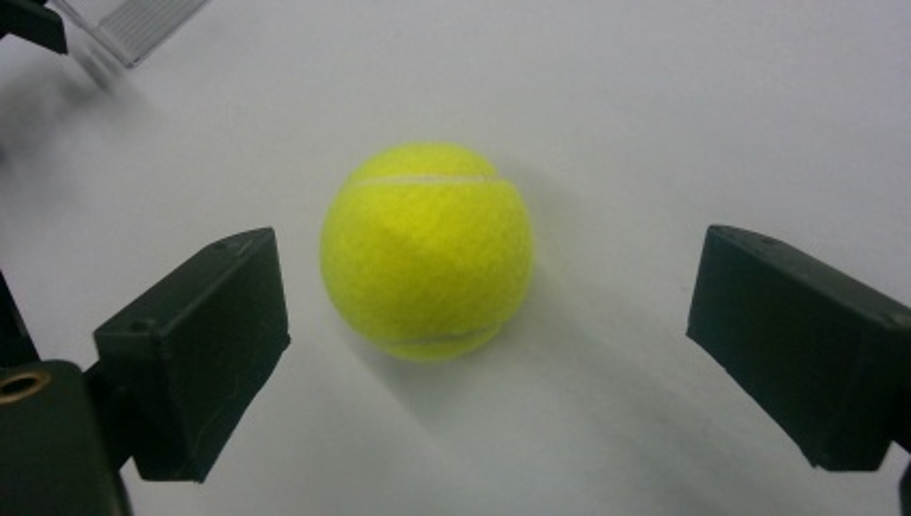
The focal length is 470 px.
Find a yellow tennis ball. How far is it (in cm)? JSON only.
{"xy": [426, 248], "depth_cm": 11.5}
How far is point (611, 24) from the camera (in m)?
0.212
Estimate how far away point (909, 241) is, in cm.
13.5
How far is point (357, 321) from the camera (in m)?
0.129
